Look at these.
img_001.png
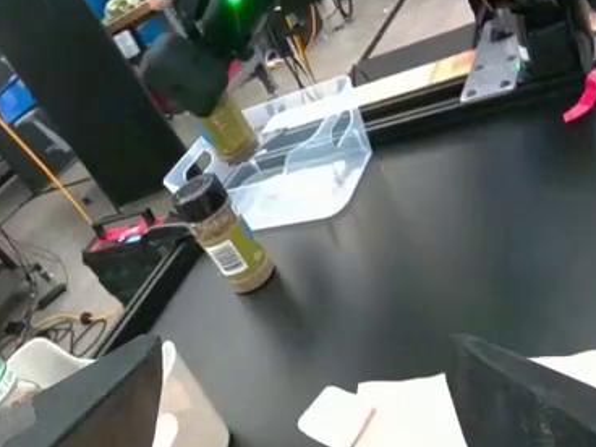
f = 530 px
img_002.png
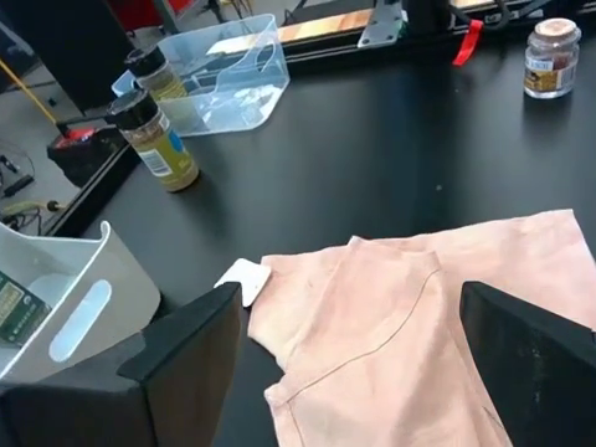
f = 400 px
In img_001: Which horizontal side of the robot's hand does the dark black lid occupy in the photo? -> left
